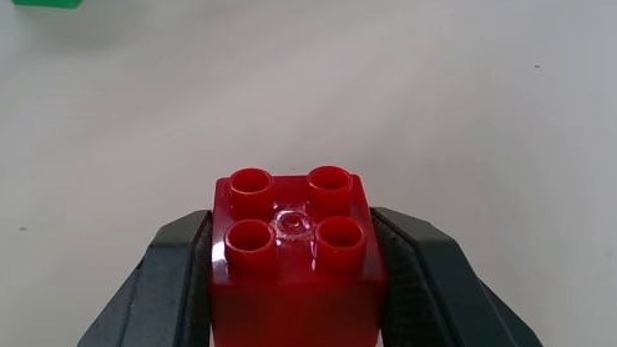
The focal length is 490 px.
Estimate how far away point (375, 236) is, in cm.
8.9
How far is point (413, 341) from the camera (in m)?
0.071
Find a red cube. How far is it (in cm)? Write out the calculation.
Position in the image: (293, 285)
Opposite edges: (209, 287), (385, 281)
Size in pixels = sqrt((385 - 209)^2 + (287 - 281)^2) = 176 px
Physical size ≈ 2.9 cm
Depth = focal length * physical size / size in pixels = 490 * 2.9 / 176 = 8.1 cm
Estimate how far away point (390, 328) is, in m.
0.082
